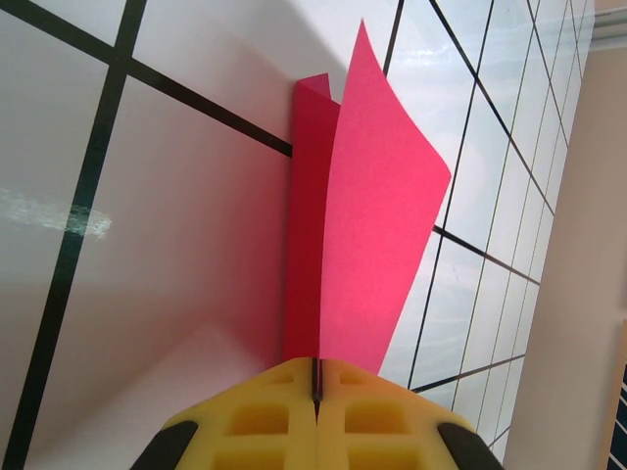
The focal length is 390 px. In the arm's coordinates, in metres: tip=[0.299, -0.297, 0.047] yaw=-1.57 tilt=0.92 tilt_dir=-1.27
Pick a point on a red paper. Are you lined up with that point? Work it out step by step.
Red paper: at (370, 227)
Spot straight below the gripper: (220, 334)
Offset right in the picture ≈ 0.030 m
Offset up in the picture ≈ 0.032 m
Picture right, in the arm's axes = (cos(yaw), sin(yaw)) = (cos(-1.57), sin(-1.57)) = (0.001, -1.000)
Picture up, in the arm's axes = (-sin(yaw), cos(yaw)) = (1.000, 0.001)
Move = offset right × picture right + offset up × picture up = 0.030 × (0.001, -1.000) + 0.032 × (1.000, 0.001) = (0.032, -0.030) m
Target = tip + move = (0.299, -0.297) + (0.032, -0.030) = (0.331, -0.327) m
Length of the move = √(0.032² + (-0.030)²) = 0.044 m
Lined up (within 0.02 m)? 0.044 ≥ 0.02, so no
